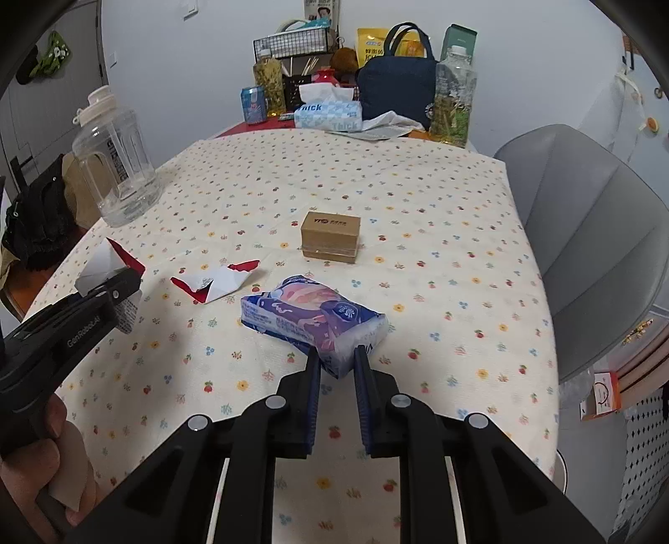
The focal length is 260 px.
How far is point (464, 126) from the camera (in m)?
0.40
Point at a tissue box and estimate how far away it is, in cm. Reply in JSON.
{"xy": [328, 113], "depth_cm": 43.1}
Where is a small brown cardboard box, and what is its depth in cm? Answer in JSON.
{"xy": [330, 241], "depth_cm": 20.3}
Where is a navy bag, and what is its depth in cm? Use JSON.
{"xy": [397, 88], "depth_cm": 43.8}
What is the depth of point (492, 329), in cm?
17.1
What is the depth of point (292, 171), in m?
0.34
